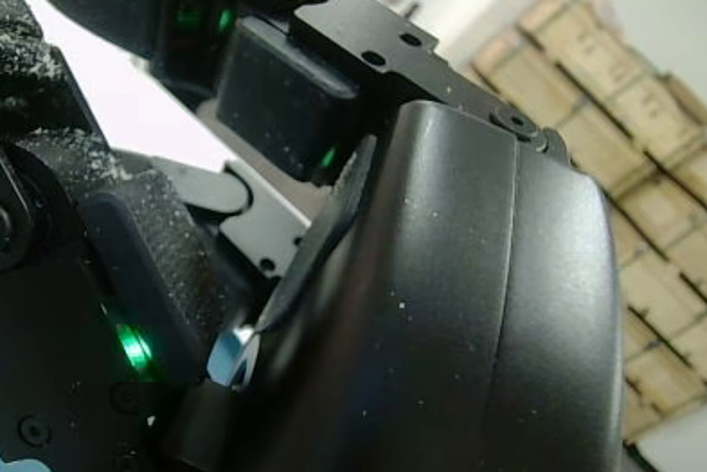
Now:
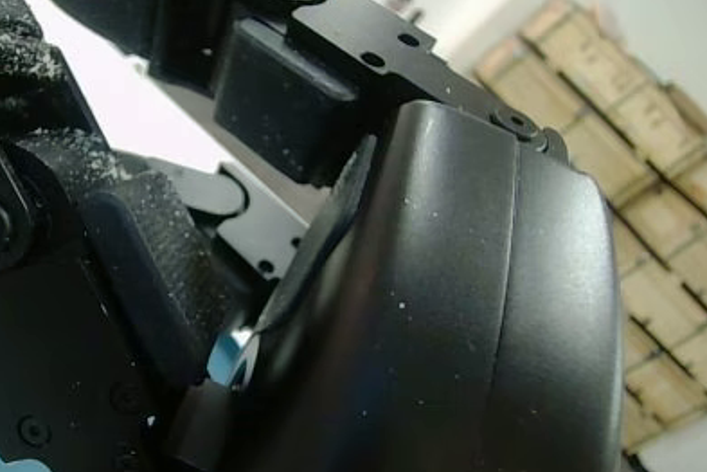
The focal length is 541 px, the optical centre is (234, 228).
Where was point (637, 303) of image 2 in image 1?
[636, 294]
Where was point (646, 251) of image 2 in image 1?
[644, 241]
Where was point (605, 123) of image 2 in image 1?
[603, 114]
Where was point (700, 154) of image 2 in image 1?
[698, 144]
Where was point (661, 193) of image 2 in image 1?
[659, 183]
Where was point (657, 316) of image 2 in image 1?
[655, 306]
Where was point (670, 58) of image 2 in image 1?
[667, 51]
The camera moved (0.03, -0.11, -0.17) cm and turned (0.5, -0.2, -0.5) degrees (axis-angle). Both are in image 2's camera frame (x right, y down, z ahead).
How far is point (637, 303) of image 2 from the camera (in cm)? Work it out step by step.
Same point in image 1: (636, 294)
Lens distortion: small
With the camera's turn undone = (636, 294) rotated by (-0.5, 0.2, 0.5) degrees = (639, 303)
Parallax in x = 639 − 637 = 2 px, too small to triangulate
Depth by eye ≈ 289.2 cm
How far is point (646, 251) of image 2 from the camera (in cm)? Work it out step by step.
Same point in image 1: (644, 241)
Lens distortion: small
With the camera's turn undone = (644, 241) rotated by (-0.5, 0.2, 0.5) degrees = (647, 249)
Parallax in y = 249 − 251 = -2 px, too small to triangulate
Depth by eye ≈ 280.0 cm
